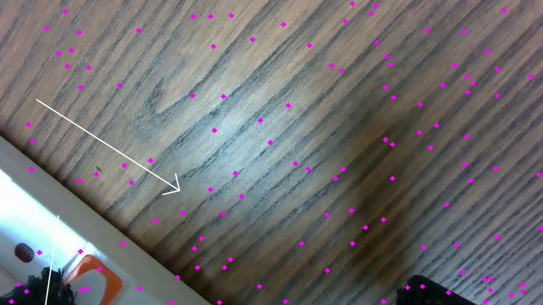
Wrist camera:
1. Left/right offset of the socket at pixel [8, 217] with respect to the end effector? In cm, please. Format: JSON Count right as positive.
{"right_cm": -7.6}
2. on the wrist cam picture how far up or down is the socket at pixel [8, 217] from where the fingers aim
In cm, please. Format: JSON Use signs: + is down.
{"down_cm": -1.2}
